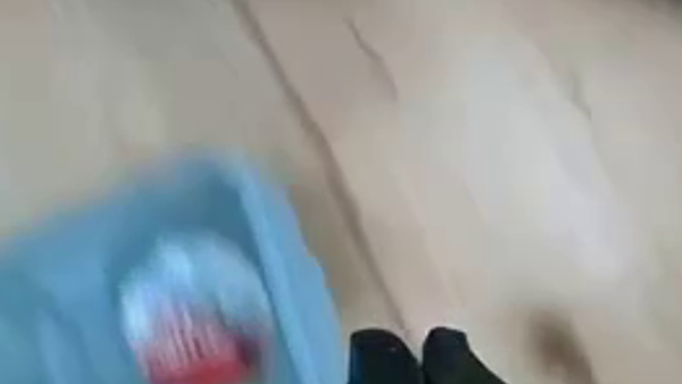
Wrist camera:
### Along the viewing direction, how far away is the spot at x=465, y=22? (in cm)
17 cm

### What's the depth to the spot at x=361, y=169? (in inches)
7 in

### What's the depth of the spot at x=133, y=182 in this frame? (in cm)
20 cm

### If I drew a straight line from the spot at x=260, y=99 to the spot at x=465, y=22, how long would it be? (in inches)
2 in

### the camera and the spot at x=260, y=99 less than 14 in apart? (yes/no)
yes

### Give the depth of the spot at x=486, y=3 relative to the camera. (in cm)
16 cm

